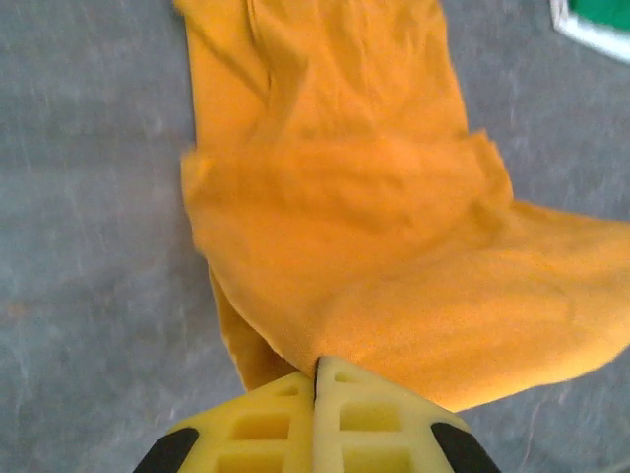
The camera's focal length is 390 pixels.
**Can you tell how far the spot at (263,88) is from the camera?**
0.255m

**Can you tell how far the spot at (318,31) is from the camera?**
0.282m

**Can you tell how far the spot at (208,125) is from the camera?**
0.239m

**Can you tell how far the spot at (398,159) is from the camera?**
0.294m

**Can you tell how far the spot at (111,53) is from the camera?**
0.228m

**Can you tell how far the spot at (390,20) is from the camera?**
0.318m

